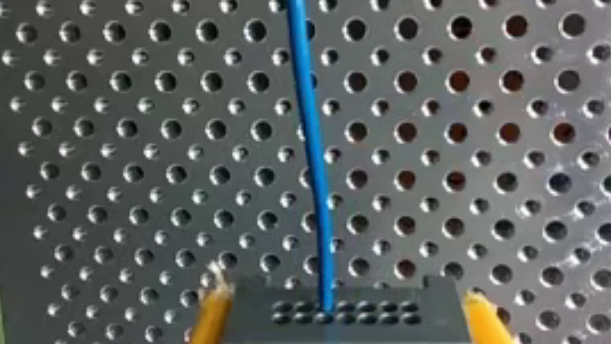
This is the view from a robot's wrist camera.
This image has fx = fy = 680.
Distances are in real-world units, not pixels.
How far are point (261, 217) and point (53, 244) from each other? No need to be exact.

10 centimetres.

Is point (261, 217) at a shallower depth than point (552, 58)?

No.

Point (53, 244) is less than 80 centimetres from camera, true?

Yes.

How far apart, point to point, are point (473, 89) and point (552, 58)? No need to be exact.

3 centimetres.

